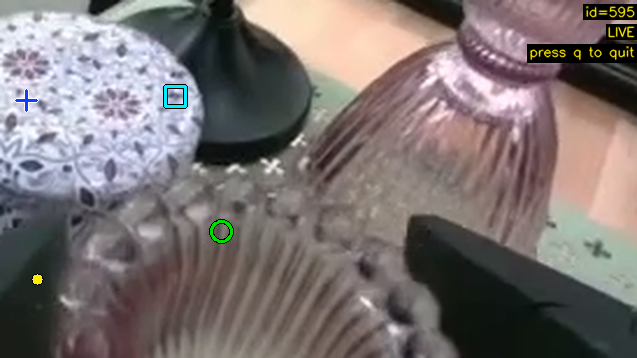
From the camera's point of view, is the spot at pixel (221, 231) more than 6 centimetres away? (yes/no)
yes
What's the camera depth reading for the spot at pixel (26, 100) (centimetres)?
14.5
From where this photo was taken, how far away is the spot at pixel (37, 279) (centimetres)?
8.6
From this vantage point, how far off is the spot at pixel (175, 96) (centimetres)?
16.0
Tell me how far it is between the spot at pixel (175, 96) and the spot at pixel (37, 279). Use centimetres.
8.0
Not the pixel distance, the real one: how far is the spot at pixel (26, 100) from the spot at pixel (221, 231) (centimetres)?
6.8
